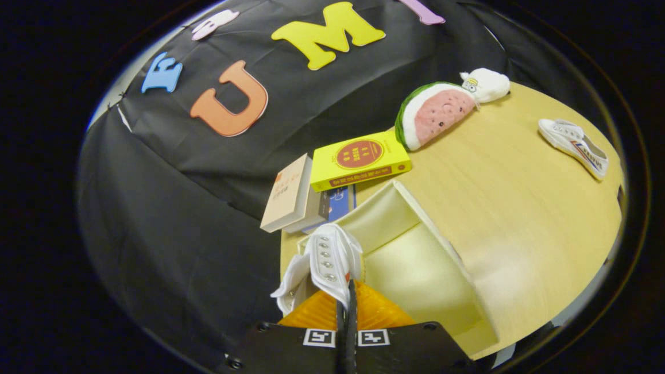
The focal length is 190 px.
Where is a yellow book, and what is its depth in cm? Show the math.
Pixel: (366, 158)
Edges: (311, 170), (404, 149)
Span in pixels = √((404 − 311)² + (170 − 149)²) = 95 px
Real span ≈ 25.9 cm
Distance from the camera = focal length × real span ÷ span in pixels = 190 × 25.9 ÷ 95 = 51.8 cm
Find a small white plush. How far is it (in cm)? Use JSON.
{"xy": [478, 83], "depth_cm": 36.0}
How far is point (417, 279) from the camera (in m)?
0.277
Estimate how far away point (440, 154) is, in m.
0.437
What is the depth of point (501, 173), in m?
0.303
